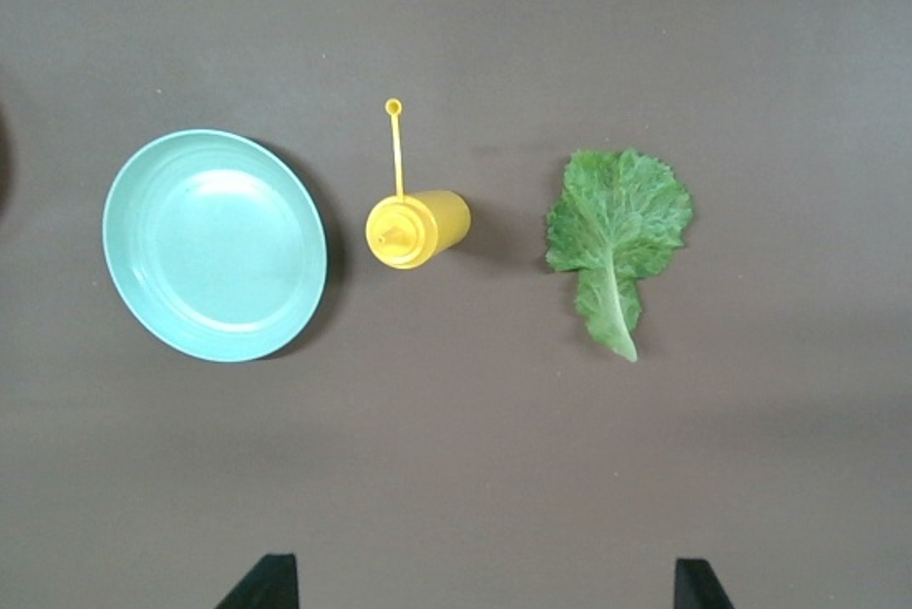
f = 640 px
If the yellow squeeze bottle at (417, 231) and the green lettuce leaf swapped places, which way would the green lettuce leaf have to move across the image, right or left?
Left.
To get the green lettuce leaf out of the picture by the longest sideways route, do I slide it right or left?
Left.
